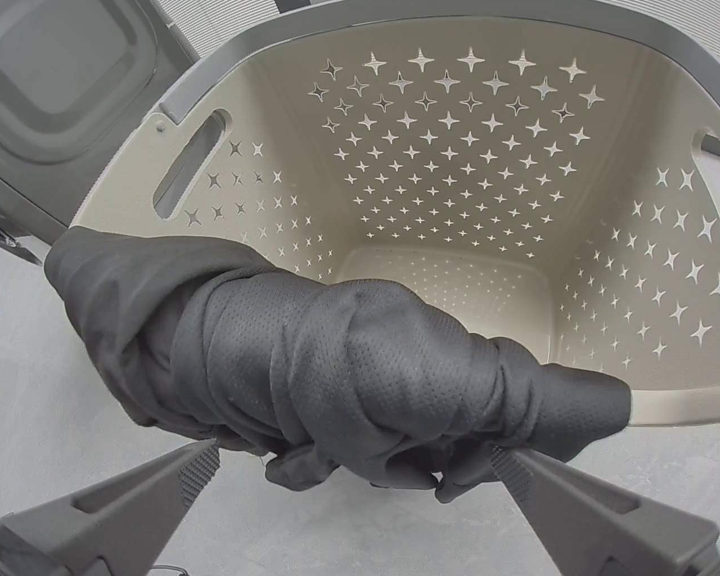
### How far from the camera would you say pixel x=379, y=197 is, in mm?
That's 371 mm.

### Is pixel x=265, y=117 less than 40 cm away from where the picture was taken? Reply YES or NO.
YES.

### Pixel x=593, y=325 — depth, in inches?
Close to 9.8 in.

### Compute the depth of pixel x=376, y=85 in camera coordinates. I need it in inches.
Around 9.1 in.

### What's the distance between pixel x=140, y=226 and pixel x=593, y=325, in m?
I get 0.405 m.

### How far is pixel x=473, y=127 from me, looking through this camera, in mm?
I'd estimate 242 mm.

